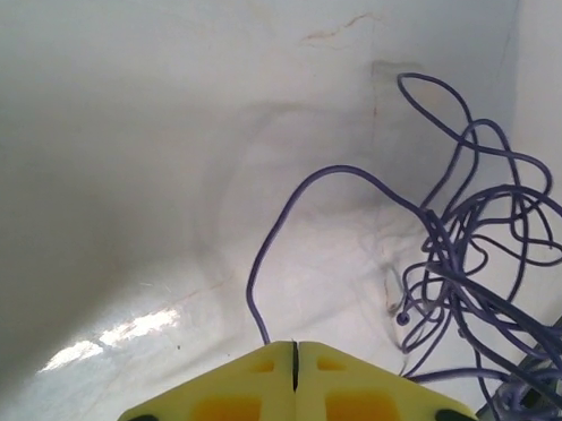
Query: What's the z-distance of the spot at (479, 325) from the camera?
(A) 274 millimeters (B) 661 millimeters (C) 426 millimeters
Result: (A) 274 millimeters
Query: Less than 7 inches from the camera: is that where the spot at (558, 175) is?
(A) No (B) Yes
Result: (A) No
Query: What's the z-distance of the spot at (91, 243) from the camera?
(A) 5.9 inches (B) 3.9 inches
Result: (B) 3.9 inches
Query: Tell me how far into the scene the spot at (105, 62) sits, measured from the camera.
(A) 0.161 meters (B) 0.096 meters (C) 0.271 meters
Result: (B) 0.096 meters
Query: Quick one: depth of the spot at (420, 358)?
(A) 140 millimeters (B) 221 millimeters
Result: (B) 221 millimeters
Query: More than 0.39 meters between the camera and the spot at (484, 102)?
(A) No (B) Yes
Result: (A) No
